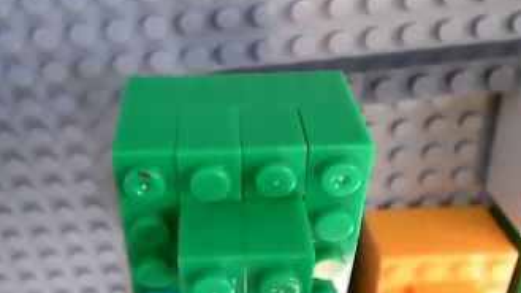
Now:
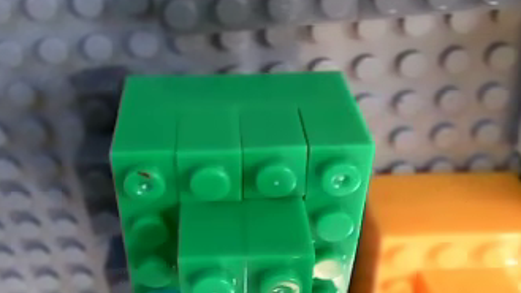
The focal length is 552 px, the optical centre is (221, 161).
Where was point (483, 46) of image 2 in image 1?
[457, 115]
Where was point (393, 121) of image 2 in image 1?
[390, 169]
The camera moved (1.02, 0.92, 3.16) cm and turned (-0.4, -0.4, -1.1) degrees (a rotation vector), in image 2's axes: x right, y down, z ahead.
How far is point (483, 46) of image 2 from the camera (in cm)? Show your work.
In image 1: (457, 115)
Lens distortion: small
With the camera's turn undone = (457, 115) rotated by (0.4, 0.4, 1.1) degrees = (463, 116)
Parallax in y = 116 - 46 = 70 px
Pixels from centre = 116 - 161 = -45 px
Depth = (focal length × move down - pixels from centre × move ahead) / parallax = (552 × 0.92 - (-45) × 3.16) / 70 = (507.84 - (-142.2)) / 70 = 650.04 / 70 = 9.3 cm
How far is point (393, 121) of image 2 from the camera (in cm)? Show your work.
In image 1: (390, 169)
Lens distortion: small
With the camera's turn undone = (390, 169) rotated by (0.4, 0.4, 1.1) degrees = (394, 168)
Parallax in y = 168 - 121 = 47 px
Pixels from centre = 168 - 161 = 7 px
Depth = (focal length × move down - pixels from centre × move ahead) / parallax = (552 × 0.92 - 7 × 3.16) / 47 = (507.84 - 22.12) / 47 = 485.72 / 47 = 10.3 cm
